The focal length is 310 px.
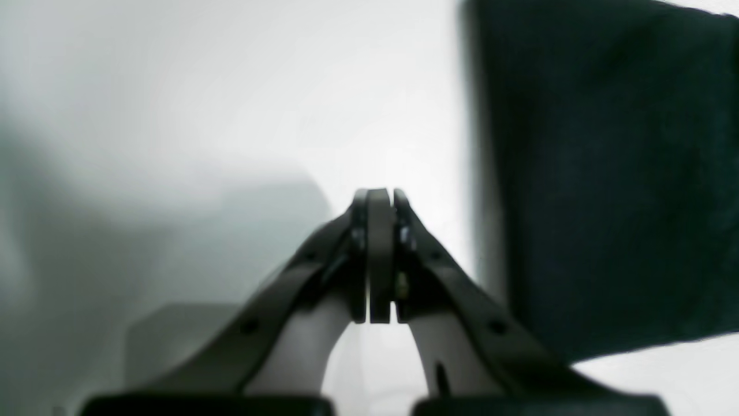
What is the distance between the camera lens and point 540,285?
169 mm

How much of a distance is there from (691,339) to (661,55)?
165mm

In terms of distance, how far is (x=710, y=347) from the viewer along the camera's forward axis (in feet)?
0.59

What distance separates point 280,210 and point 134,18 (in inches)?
4.49

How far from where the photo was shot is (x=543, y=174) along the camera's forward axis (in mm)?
173

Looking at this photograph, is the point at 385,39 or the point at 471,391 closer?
the point at 471,391

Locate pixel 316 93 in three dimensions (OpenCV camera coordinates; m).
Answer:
(-0.030, -0.060, 0.158)

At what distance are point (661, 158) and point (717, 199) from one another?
4.3 cm

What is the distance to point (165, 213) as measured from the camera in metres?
0.15

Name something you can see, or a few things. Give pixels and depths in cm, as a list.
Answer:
- T-shirt (606, 174): 17.6 cm

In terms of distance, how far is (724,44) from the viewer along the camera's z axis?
0.18 m

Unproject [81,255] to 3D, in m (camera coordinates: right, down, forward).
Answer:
(-0.138, 0.021, 0.145)

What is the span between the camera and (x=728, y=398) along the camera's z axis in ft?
0.60

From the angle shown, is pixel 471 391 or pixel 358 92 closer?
pixel 471 391

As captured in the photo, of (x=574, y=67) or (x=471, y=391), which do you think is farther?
(x=574, y=67)

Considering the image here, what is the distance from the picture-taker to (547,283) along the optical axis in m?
0.17

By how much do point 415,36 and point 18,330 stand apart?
0.766ft

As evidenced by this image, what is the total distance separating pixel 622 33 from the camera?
7.03 inches
